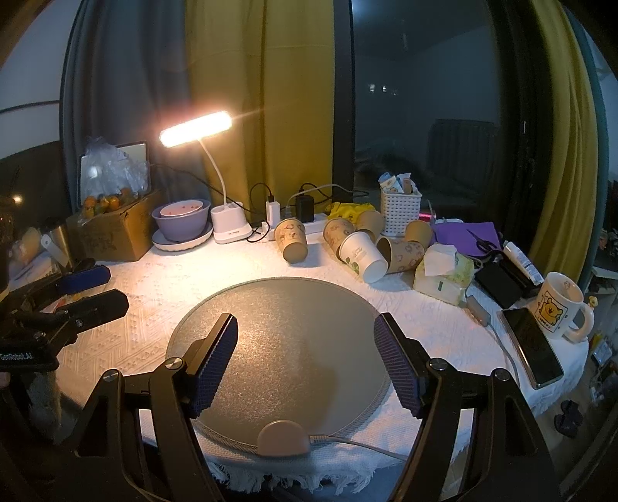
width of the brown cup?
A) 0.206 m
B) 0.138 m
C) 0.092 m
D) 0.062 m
D
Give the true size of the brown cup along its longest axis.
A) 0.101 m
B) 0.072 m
A
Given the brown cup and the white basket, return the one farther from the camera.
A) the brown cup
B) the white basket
B
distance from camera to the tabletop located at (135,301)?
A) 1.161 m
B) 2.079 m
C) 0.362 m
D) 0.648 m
C
